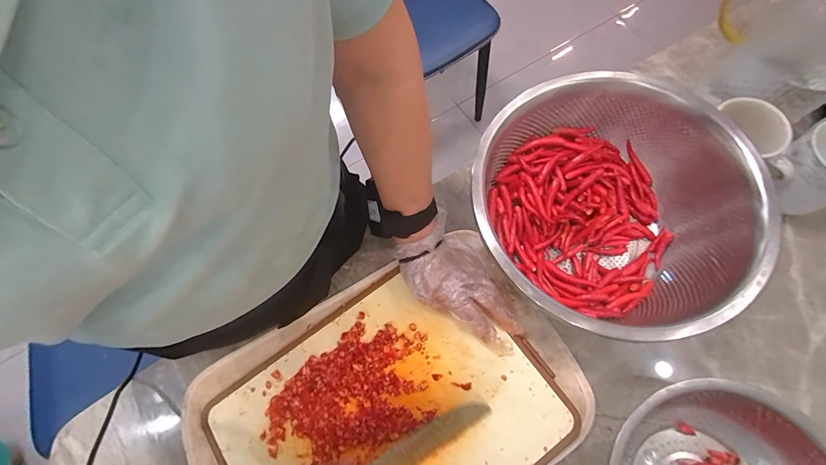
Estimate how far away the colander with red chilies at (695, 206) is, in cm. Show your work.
Opposite edges: (473, 212), (781, 212)
Actual size ≈ 34.8 cm
Size in pixels = 781 - 473 = 308 px
Focal length ≈ 370 px
Depth = focal length * actual size / size in pixels = 370 * 34.8 / 308 = 41.8 cm
